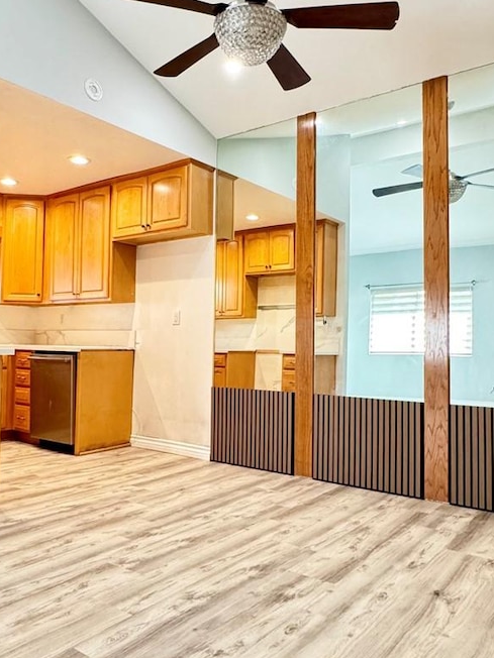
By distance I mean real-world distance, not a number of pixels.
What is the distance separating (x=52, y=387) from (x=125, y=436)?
79cm

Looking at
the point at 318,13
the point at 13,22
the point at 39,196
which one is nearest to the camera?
the point at 318,13

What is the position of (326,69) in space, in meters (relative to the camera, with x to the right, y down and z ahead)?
(0.50, -1.65, 3.43)

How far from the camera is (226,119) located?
4093 millimetres

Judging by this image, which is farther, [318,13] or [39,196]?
[39,196]

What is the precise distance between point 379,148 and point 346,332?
4.12 feet

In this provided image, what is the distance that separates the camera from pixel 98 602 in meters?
1.89

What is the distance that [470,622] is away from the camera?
1.88 meters

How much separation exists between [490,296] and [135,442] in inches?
123

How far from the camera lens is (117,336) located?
5.00m

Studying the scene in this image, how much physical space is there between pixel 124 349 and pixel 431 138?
297cm

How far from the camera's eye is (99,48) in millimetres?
3352

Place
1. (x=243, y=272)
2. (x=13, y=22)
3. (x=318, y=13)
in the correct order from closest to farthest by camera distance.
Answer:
(x=318, y=13)
(x=13, y=22)
(x=243, y=272)

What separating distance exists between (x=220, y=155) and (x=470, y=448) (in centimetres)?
283

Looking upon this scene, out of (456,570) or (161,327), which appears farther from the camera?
(161,327)

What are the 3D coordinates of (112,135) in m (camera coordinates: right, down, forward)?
(-0.92, -1.33, 3.65)

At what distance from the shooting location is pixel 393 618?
1.88 meters

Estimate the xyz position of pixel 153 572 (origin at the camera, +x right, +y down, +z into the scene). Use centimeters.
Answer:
(-38, 97, 216)

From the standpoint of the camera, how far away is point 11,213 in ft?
16.7

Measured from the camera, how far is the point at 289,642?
5.57ft

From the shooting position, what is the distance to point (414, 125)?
3516 millimetres

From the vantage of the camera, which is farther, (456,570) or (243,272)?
(243,272)

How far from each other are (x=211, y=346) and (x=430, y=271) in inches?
70.4
